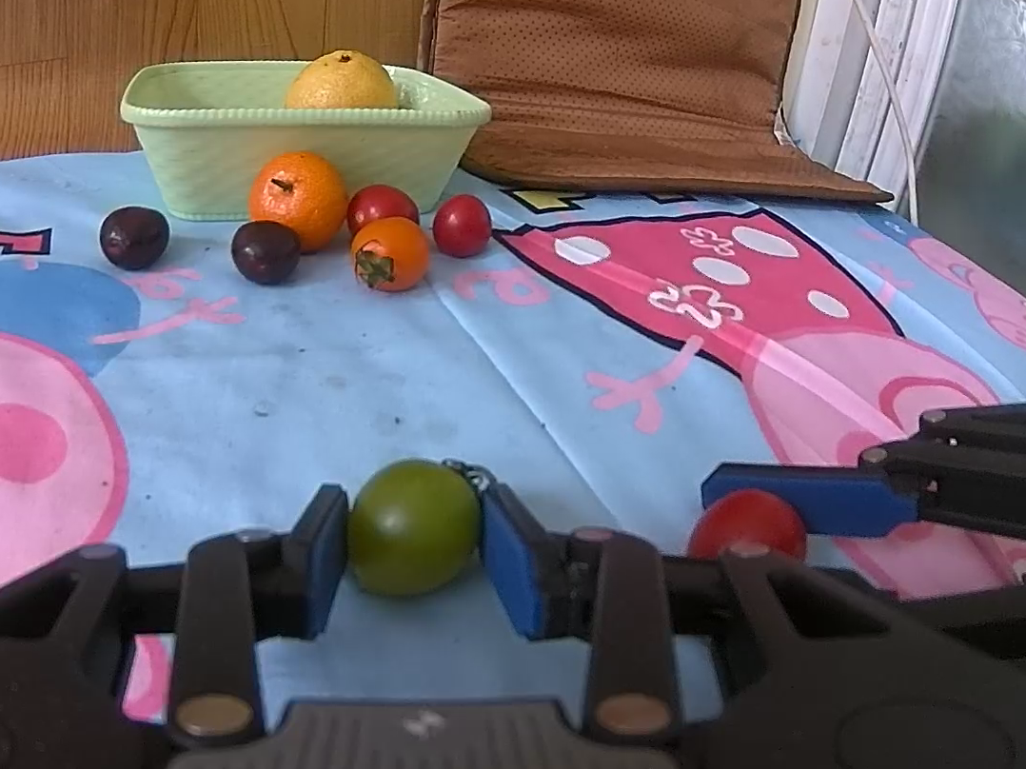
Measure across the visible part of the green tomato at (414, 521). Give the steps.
Actual size ≈ 2.9 cm
Endpoints: (414, 460), (414, 595)
Size in pixels = 595 - 460 = 135 px
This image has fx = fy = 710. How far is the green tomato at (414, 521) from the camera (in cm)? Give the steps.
Distance = focal length * actual size / size in pixels = 710 * 2.9 / 135 = 15.3 cm
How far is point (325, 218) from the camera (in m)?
0.274
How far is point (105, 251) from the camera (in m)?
0.252
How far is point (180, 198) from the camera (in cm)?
29.7
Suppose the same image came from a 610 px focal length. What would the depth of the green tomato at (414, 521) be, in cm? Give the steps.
Distance = focal length * actual size / size in pixels = 610 * 2.9 / 135 = 13.1 cm
